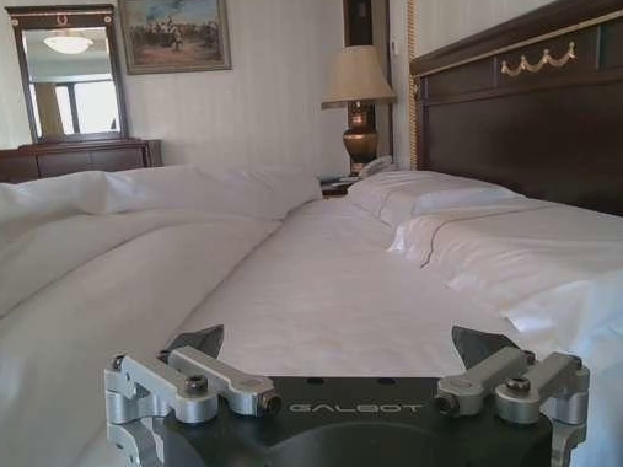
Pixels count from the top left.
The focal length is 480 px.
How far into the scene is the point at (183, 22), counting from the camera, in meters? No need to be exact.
Approximately 3.62 m.
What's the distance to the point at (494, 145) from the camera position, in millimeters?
Approximately 1629 mm.
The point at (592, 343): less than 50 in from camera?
Yep.
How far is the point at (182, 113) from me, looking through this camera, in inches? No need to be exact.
Approximately 148 in.
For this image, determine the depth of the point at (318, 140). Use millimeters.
Approximately 3948 mm.
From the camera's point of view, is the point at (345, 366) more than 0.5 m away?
Yep.
